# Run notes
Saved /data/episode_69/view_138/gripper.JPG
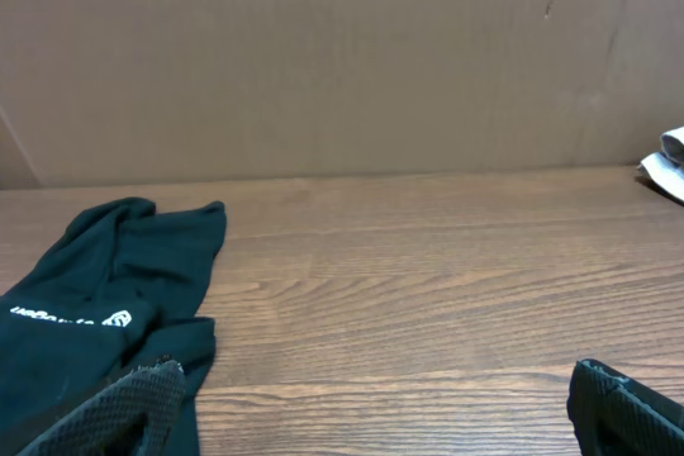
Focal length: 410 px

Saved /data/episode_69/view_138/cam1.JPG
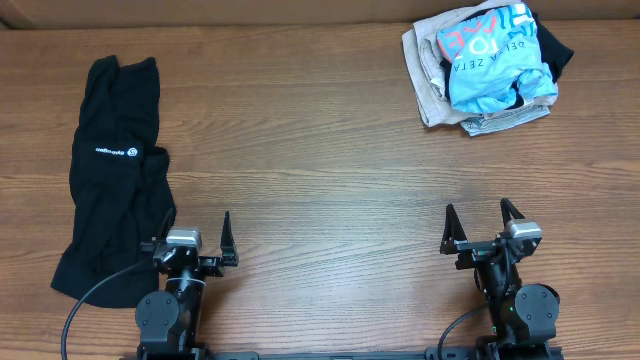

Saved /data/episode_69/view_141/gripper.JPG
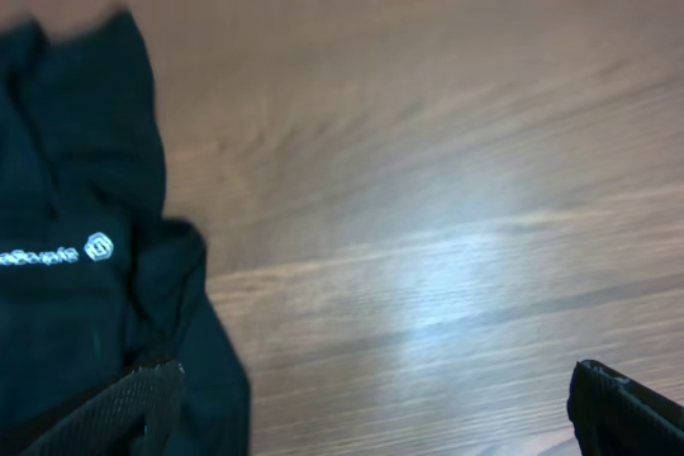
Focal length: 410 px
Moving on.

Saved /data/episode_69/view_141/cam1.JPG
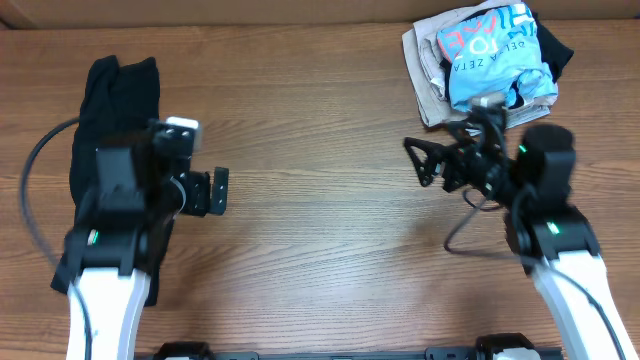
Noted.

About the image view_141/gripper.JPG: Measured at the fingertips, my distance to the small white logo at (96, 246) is 11.2 inches.
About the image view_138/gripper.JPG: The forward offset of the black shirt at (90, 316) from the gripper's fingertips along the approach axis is 6.5 inches.
